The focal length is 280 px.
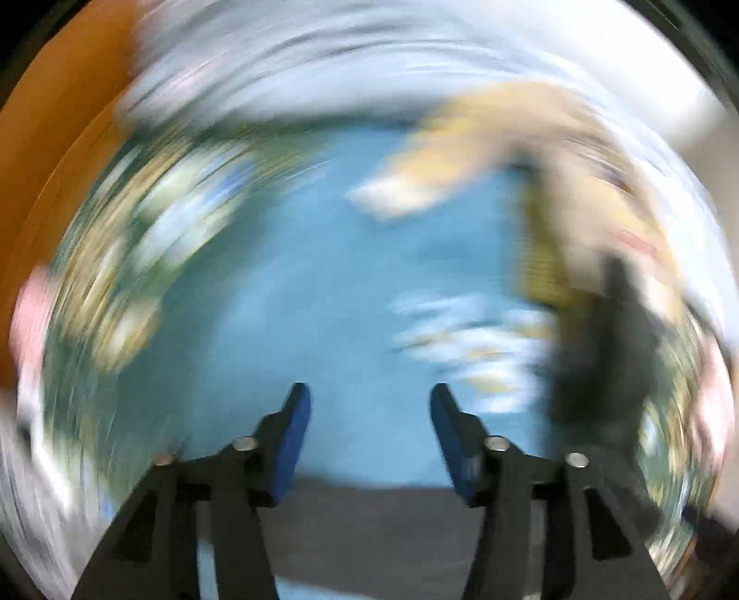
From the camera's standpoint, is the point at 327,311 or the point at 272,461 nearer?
the point at 272,461

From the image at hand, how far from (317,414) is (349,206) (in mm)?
237

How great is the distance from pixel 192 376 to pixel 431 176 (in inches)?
14.84

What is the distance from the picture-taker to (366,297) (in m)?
0.292

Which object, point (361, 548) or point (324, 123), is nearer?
point (361, 548)

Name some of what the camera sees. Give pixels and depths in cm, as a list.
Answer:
- floral blanket [333,286]: 29.3 cm
- dark grey trousers [369,530]: 22.3 cm
- beige sweater [467,153]: 35.0 cm

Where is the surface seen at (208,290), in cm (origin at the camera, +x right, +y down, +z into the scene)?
(-18.3, -2.8, 28.4)

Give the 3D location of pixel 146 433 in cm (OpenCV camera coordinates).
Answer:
(-26.0, 13.9, 23.2)

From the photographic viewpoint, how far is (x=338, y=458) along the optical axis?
0.245 metres

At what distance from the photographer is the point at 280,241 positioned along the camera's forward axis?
0.304 m

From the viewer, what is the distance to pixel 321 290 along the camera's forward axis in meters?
0.291

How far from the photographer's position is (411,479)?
0.794 feet

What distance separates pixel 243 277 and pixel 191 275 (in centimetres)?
7.4

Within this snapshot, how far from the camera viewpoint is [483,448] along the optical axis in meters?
0.071

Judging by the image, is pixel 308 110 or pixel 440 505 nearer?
pixel 440 505

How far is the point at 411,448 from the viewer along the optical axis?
25.2 cm

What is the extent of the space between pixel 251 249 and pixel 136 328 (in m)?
0.184

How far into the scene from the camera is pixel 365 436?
0.253 metres
